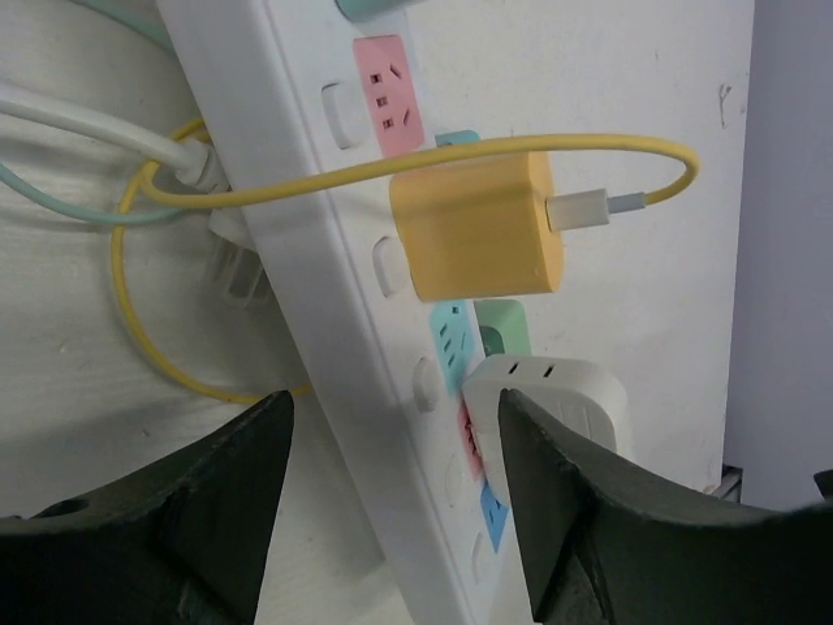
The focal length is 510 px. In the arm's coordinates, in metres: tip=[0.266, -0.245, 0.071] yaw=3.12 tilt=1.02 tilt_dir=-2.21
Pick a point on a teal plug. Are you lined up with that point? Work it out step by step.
Teal plug: pixel (501, 318)
Where the gripper would land if lowered straight down: (392, 399)
Offset right in the picture ≈ 0.096 m
Offset up in the picture ≈ 0.017 m
Picture right, in the arm's axes = (cos(yaw), sin(yaw)) = (cos(3.12), sin(3.12)) = (-1.000, 0.022)
Picture up, in the arm's axes = (-sin(yaw), cos(yaw)) = (-0.022, -1.000)
Move = offset right × picture right + offset up × picture up = 0.096 × (-1.000, 0.022) + 0.017 × (-0.022, -1.000) = (-0.096, -0.015) m
Target = tip + move = (0.266, -0.245) + (-0.096, -0.015) = (0.170, -0.260) m
Length of the move = √((-0.096)² + (-0.015)²) = 0.097 m
Lined up (within 0.02 m)? 0.097 ≥ 0.02, so no
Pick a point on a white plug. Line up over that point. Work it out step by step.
White plug: pixel (582, 396)
Where the gripper would land if lowered straight down: (392, 399)
Offset right in the picture ≈ 0.049 m
Offset up in the picture ≈ -0.001 m
Picture right, in the arm's axes = (cos(yaw), sin(yaw)) = (cos(3.12), sin(3.12)) = (-1.000, 0.022)
Picture up, in the arm's axes = (-sin(yaw), cos(yaw)) = (-0.022, -1.000)
Move = offset right × picture right + offset up × picture up = 0.049 × (-1.000, 0.022) + (-0.001) × (-0.022, -1.000) = (-0.049, 0.002) m
Target = tip + move = (0.266, -0.245) + (-0.049, 0.002) = (0.217, -0.243) m
Length of the move = √((-0.049)² + 0.002²) = 0.049 m
Lined up before the move (within 0.02 m)? 0.049 ≥ 0.02, so no
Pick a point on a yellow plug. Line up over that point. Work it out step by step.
Yellow plug: pixel (473, 222)
Where the gripper would land if lowered straight down: (392, 399)
Offset right in the picture ≈ 0.014 m
Offset up in the picture ≈ 0.051 m
Picture right, in the arm's axes = (cos(yaw), sin(yaw)) = (cos(3.12), sin(3.12)) = (-1.000, 0.022)
Picture up, in the arm's axes = (-sin(yaw), cos(yaw)) = (-0.022, -1.000)
Move = offset right × picture right + offset up × picture up = 0.014 × (-1.000, 0.022) + 0.051 × (-0.022, -1.000) = (-0.015, -0.051) m
Target = tip + move = (0.266, -0.245) + (-0.015, -0.051) = (0.251, -0.296) m
Length of the move = √((-0.015)² + (-0.051)²) = 0.053 m
Lined up before the move (within 0.02 m)? 0.053 ≥ 0.02, so no
